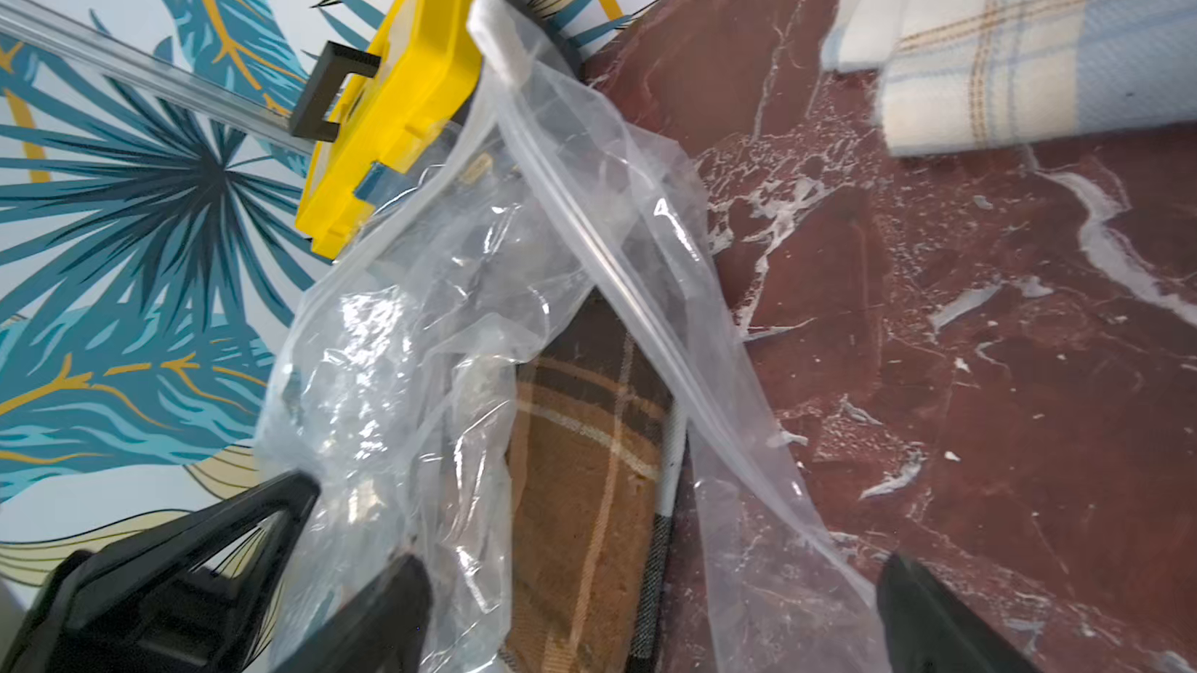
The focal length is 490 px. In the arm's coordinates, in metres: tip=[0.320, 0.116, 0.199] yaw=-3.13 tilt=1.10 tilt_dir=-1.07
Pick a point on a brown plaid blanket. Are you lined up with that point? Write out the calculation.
Brown plaid blanket: pixel (589, 474)
Going straight down, the gripper lands at: (933, 564)
Gap right in the image ~ -0.176 m
Gap up in the image ~ 0.043 m
Image right, in the arm's axes = (cos(yaw), sin(yaw)) = (cos(-3.13), sin(-3.13)) = (-1.000, -0.012)
Image up, in the arm's axes = (-sin(yaw), cos(yaw)) = (0.012, -1.000)
Move = gap right * image right + gap up * image up = -0.176 * (-1.000, -0.012) + 0.043 * (0.012, -1.000) = (0.177, -0.041) m
Target = tip + move = (0.320, 0.116) + (0.177, -0.041) = (0.497, 0.075) m
Distance to move = sqrt(0.177**2 + (-0.041)**2) = 0.182 m
Lined up (within 0.02 m)? 0.182 >= 0.02, so no
